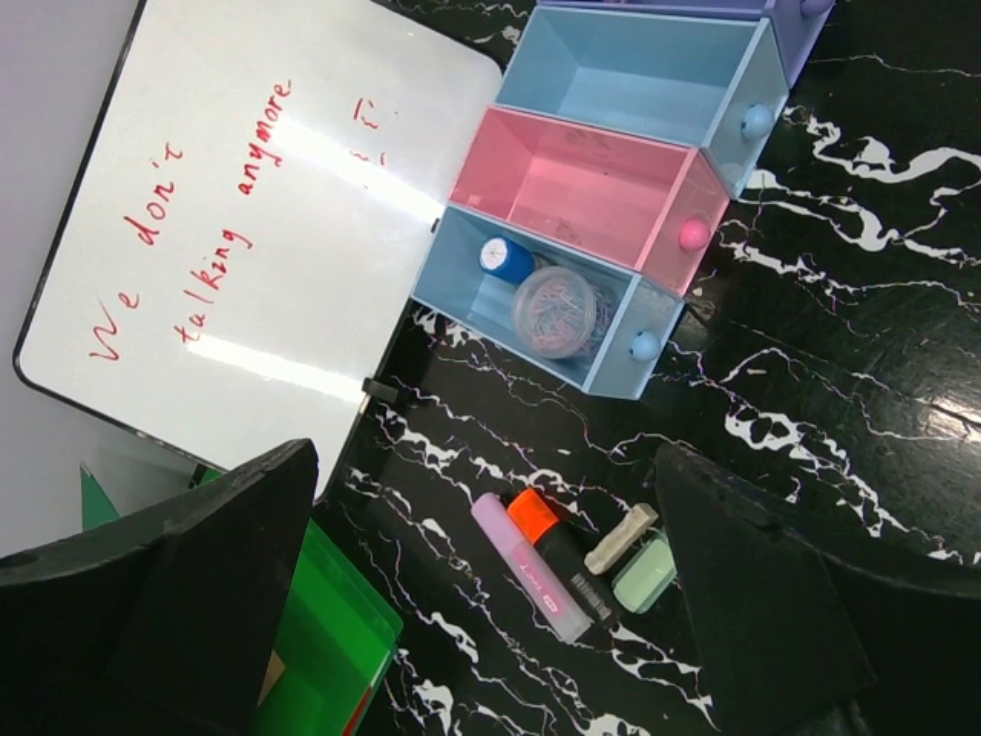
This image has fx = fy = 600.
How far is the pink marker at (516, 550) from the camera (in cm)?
41.2
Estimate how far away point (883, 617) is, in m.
0.064
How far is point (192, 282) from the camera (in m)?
0.504
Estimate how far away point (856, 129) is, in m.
0.352
